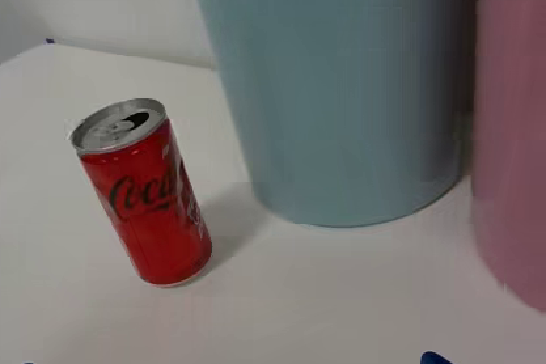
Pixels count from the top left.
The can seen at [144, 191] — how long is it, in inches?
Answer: about 4.4 in
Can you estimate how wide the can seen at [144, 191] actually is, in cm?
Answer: about 5.0 cm
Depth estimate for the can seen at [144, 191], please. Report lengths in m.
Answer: about 0.272 m
